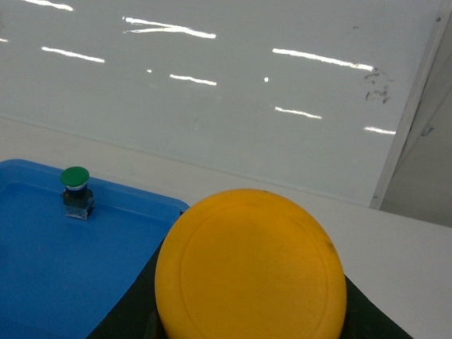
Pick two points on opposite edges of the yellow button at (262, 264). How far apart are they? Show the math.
Actual span ≈ 4.0 cm
Edges: (157, 264), (341, 264)
Span in the image = 341 − 157 = 184 px
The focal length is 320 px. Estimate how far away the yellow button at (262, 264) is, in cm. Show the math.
Distance from the camera = focal length × actual span / span in the image = 320 × 4.0 / 184 = 7.0 cm
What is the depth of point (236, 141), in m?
0.61
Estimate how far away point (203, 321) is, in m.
0.06
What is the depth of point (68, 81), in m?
0.63
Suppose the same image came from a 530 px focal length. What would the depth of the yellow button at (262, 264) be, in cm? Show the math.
Distance from the camera = focal length × actual span / span in the image = 530 × 4.0 / 184 = 11.5 cm
